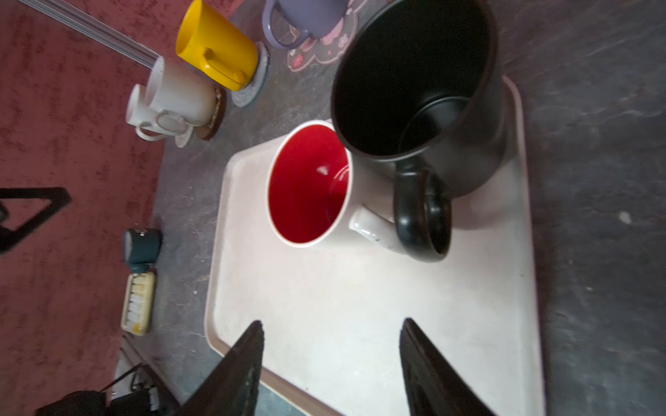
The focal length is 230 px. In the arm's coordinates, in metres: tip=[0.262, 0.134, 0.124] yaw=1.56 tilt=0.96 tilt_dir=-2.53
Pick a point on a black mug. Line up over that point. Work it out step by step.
Black mug: at (417, 106)
Going straight down, the gripper lands at: (422, 307)
Gap right in the picture ≈ 0.017 m (measured in the arm's xy plane; from this camera angle, the point appears left of the landing spot)
Gap up in the picture ≈ 0.144 m
Picture right, in the arm's axes = (cos(yaw), sin(yaw)) = (cos(1.56), sin(1.56)) = (0.011, 1.000)
Picture up, in the arm's axes = (-sin(yaw), cos(yaw)) = (-1.000, 0.011)
Move = gap right × picture right + gap up × picture up = 0.017 × (0.011, 1.000) + 0.144 × (-1.000, 0.011) = (-0.144, 0.019) m
New position = tip + move = (0.262, 0.134) + (-0.144, 0.019) = (0.118, 0.153) m
Distance to move = √((-0.144)² + 0.019²) = 0.145 m
Lined up to begin with (within 0.02 m)? 0.145 ≥ 0.02, so no
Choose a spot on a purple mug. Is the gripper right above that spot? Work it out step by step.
Purple mug: at (313, 16)
Going straight down, the gripper lands at: (422, 307)
Gap right in the picture ≈ -0.083 m
Gap up in the picture ≈ 0.293 m
Picture right, in the arm's axes = (cos(yaw), sin(yaw)) = (cos(1.56), sin(1.56)) = (0.011, 1.000)
Picture up, in the arm's axes = (-sin(yaw), cos(yaw)) = (-1.000, 0.011)
Move = gap right × picture right + gap up × picture up = -0.083 × (0.011, 1.000) + 0.293 × (-1.000, 0.011) = (-0.294, -0.080) m
New position = tip + move = (0.262, 0.134) + (-0.294, -0.080) = (-0.032, 0.054) m
Distance to move = √((-0.294)² + (-0.080)²) = 0.305 m
Lined up (within 0.02 m)? 0.305 ≥ 0.02, so no
